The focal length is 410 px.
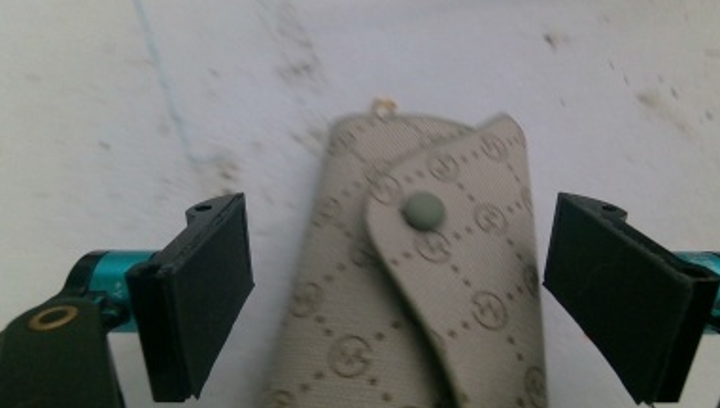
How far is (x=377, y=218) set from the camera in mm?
101

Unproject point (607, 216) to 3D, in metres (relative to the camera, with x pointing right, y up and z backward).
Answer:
(0.051, -0.003, -0.083)

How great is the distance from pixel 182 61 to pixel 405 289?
14.1 cm

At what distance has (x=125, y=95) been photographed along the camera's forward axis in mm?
159

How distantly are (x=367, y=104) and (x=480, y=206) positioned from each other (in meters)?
0.076

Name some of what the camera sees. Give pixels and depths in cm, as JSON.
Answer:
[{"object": "beige patterned key pouch", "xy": [426, 299], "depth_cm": 9.1}]

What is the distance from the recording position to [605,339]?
80 millimetres

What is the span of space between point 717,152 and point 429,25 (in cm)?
13.2

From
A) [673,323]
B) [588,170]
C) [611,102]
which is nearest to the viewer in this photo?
[673,323]

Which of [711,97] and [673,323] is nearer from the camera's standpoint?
[673,323]

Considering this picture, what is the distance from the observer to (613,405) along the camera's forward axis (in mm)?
109

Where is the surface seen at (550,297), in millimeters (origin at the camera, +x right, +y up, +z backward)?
(51, -25, -108)

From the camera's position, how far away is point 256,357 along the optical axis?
0.109m

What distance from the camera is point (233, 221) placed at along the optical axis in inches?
3.46

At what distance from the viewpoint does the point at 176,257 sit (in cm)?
6.8

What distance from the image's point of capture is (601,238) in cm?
8.1

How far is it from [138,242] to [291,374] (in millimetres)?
69

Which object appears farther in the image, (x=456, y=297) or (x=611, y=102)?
(x=611, y=102)
